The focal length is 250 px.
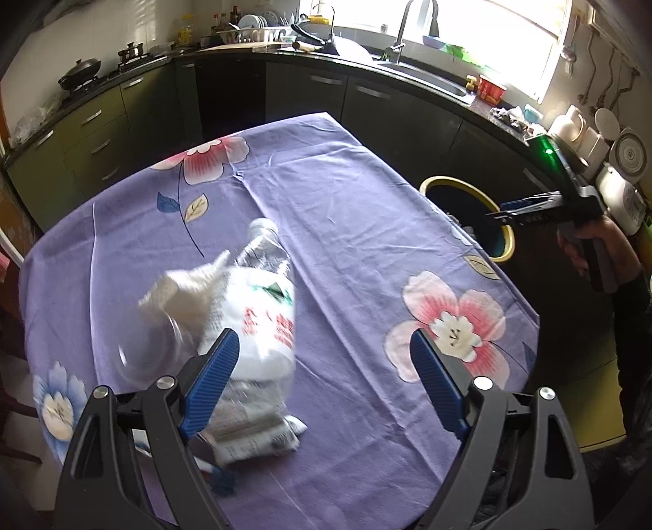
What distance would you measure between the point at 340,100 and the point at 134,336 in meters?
0.93

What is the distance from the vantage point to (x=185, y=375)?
0.08 m

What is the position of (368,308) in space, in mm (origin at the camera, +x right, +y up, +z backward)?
(44, -41, -245)

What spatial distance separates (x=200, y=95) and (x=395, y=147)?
1.21m

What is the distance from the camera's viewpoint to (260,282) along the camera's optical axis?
17.9 cm

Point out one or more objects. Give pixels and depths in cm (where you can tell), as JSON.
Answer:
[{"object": "clear plastic bottle", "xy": [265, 252]}, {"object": "bin", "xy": [461, 185], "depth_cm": 49.6}, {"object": "purple flowered tablecloth", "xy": [346, 228], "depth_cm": 30.2}, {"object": "sink", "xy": [432, 77], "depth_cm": 80.3}, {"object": "crumpled white tissue", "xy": [179, 289], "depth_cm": 14.9}, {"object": "printed white wrapper", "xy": [253, 428], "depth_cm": 14.4}]

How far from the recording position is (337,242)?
28.7 centimetres

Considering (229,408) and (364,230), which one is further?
(364,230)

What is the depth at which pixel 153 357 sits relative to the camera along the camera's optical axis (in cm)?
12.1

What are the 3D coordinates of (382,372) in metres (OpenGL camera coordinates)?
(0.053, -0.096, -0.209)

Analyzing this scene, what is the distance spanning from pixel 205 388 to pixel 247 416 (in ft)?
0.30

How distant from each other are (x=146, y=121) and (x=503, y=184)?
6.379 ft

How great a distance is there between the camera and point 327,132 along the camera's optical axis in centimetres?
41.8

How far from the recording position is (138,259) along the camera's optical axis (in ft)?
0.79

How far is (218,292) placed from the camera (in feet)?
0.54

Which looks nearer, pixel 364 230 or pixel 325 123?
pixel 364 230

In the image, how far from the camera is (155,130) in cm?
123.6
